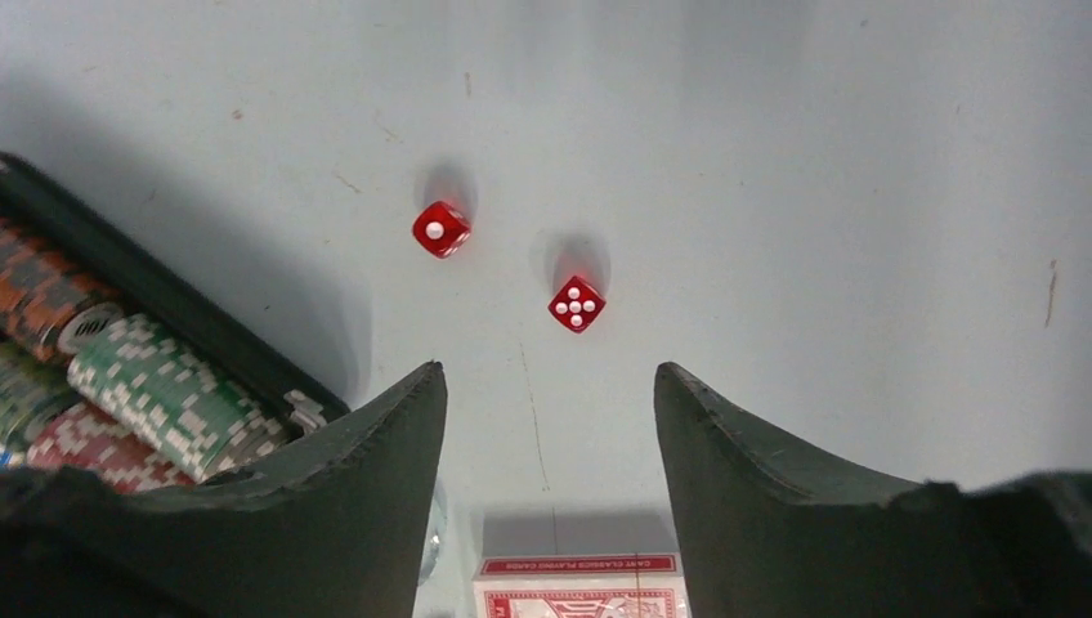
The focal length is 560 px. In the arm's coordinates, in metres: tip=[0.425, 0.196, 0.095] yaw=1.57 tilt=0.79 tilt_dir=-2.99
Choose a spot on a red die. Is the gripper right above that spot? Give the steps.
Red die: pixel (578, 303)
Where the gripper would land: (578, 335)
Offset right in the image ≈ 0.001 m
Offset up in the image ≈ 0.013 m
Image right, in the arm's axes = (cos(yaw), sin(yaw)) = (cos(1.57), sin(1.57)) = (0.001, 1.000)
Image up, in the arm's axes = (-sin(yaw), cos(yaw)) = (-1.000, 0.001)
Move = offset right × image right + offset up × image up = 0.001 × (0.001, 1.000) + 0.013 × (-1.000, 0.001) = (-0.013, 0.001) m
New position = tip + move = (0.425, 0.196) + (-0.013, 0.001) = (0.412, 0.197) m
Distance to move = √((-0.013)² + 0.001²) = 0.013 m
Lined up (within 0.02 m)? 0.013 < 0.02, so yes
